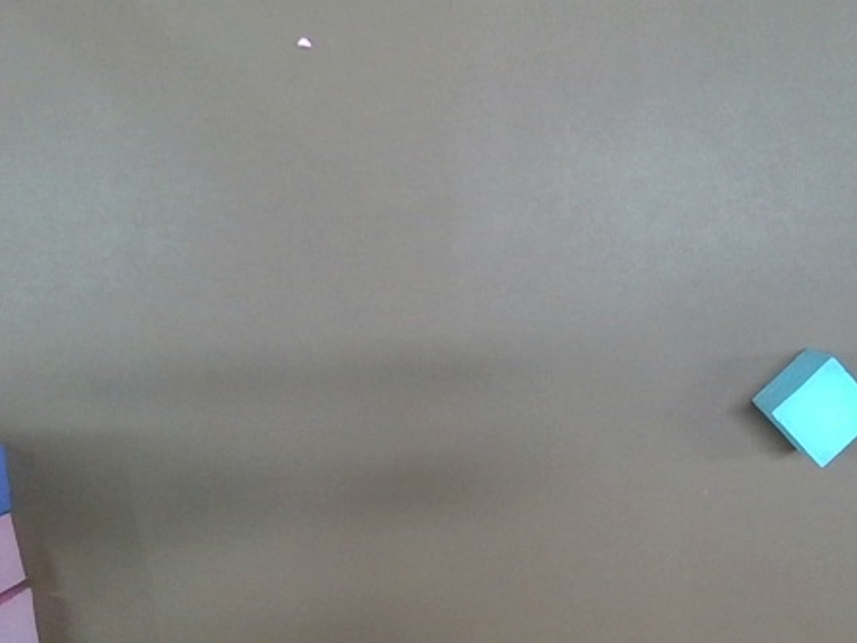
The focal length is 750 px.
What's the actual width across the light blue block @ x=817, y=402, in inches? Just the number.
2.9
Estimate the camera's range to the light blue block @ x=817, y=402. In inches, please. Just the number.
21.5
